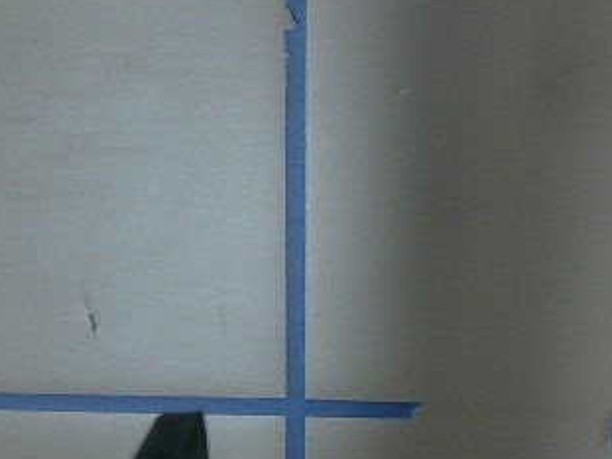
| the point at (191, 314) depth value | 18.6 in |
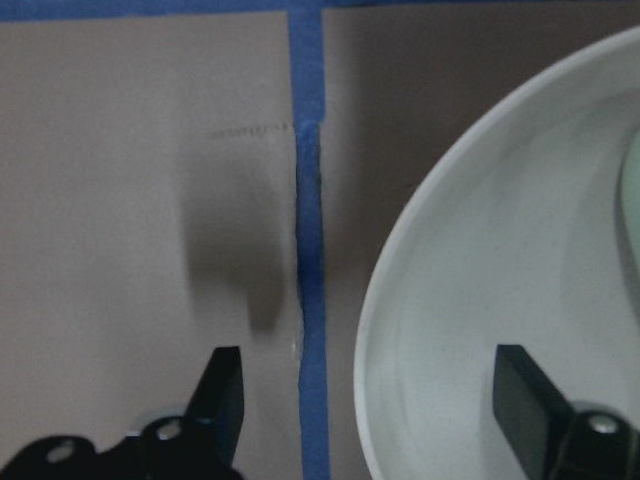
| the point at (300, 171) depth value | 6.5 in |
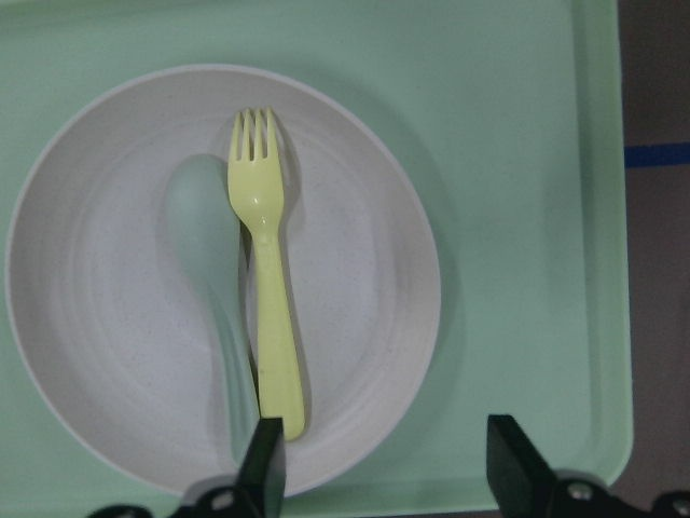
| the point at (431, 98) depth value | 9.2 in |
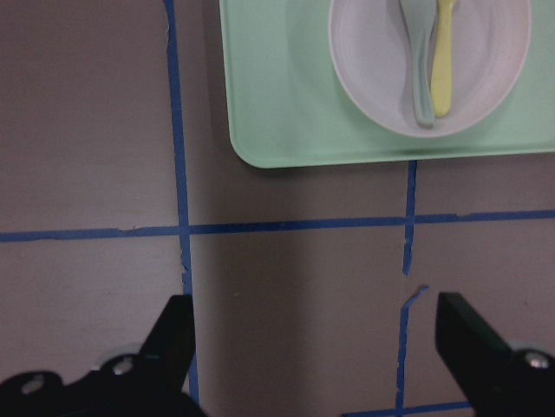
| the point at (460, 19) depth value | 15.4 in |
